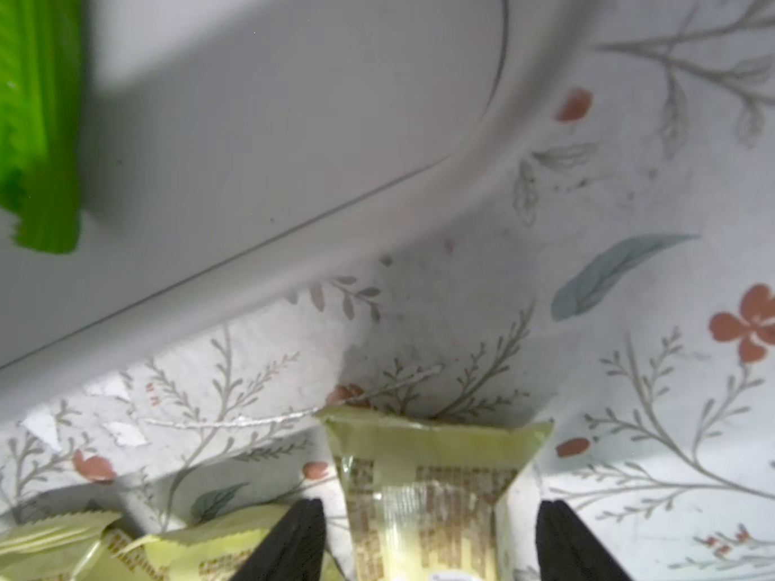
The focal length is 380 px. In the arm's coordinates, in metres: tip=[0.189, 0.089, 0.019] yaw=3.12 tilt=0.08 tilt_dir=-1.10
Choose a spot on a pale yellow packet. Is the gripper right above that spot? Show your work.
Pale yellow packet: at (431, 528)
Spot straight below the gripper: (436, 519)
Gap right in the image ≈ -0.001 m
Gap up in the image ≈ -0.001 m
Image right, in the arm's axes = (cos(yaw), sin(yaw)) = (cos(3.12), sin(3.12)) = (-1.000, 0.022)
Image up, in the arm's axes = (-sin(yaw), cos(yaw)) = (-0.022, -1.000)
Move = gap right × image right + gap up × image up = -0.001 × (-1.000, 0.022) + (-0.001) × (-0.022, -1.000) = (0.001, 0.001) m
New position = tip + move = (0.189, 0.089) + (0.001, 0.001) = (0.190, 0.090) m
Distance to move = √(0.001² + 0.001²) = 0.001 m
Lined up (within 0.02 m)? 0.001 < 0.02, so yes
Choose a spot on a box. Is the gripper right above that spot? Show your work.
Box: at (262, 150)
Spot straight below the gripper: (436, 519)
Gap right in the image ≈ -0.034 m
Gap up in the image ≈ 0.080 m
Image right, in the arm's axes = (cos(yaw), sin(yaw)) = (cos(3.12), sin(3.12)) = (-1.000, 0.022)
Image up, in the arm's axes = (-sin(yaw), cos(yaw)) = (-0.022, -1.000)
Move = gap right × image right + gap up × image up = -0.034 × (-1.000, 0.022) + 0.080 × (-0.022, -1.000) = (0.032, -0.081) m
New position = tip + move = (0.189, 0.089) + (0.032, -0.081) = (0.221, 0.008) m
Distance to move = √(0.032² + (-0.081)²) = 0.087 m
Lined up (within 0.02 m)? 0.087 ≥ 0.02, so no
